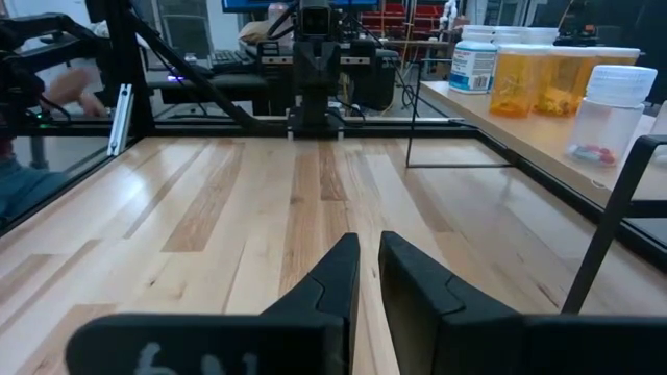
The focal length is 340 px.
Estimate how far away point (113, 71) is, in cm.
66.3
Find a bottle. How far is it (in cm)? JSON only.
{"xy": [610, 113], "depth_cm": 21.9}
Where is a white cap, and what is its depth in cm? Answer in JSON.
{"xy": [621, 82], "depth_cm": 21.2}
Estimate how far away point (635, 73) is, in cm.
21.1
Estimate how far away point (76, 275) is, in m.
0.331
